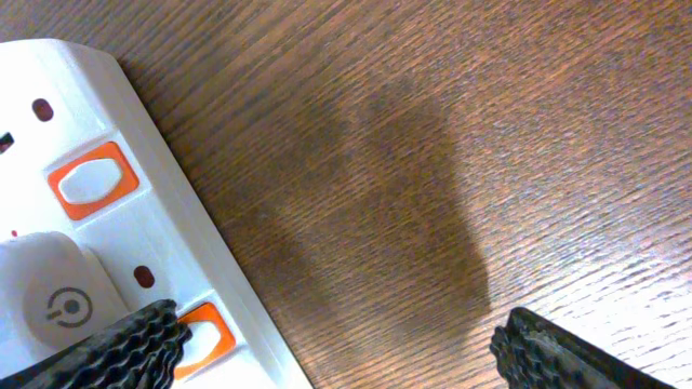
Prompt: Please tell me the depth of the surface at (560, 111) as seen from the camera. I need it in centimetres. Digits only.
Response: 9.7

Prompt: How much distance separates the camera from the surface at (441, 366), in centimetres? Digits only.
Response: 11.4

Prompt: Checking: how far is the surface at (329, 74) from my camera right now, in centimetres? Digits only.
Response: 10.8

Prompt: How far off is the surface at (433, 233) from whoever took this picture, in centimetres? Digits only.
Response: 10.8

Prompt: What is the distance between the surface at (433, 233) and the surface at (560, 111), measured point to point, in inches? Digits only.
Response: 1.9

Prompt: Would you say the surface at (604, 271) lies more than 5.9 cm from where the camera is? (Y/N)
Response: Y

